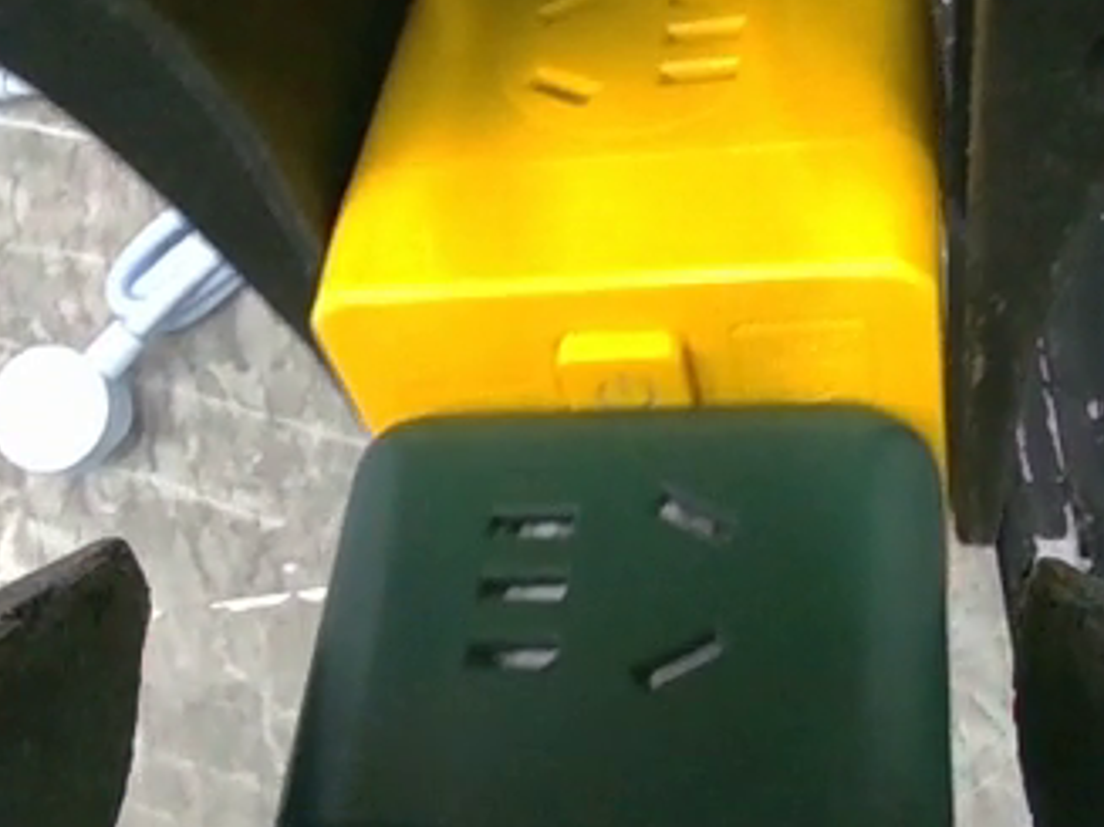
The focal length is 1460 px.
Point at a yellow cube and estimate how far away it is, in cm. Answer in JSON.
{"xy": [636, 234], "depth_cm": 13.3}
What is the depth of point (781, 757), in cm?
11.3
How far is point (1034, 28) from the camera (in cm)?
10.9
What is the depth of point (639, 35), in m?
0.149
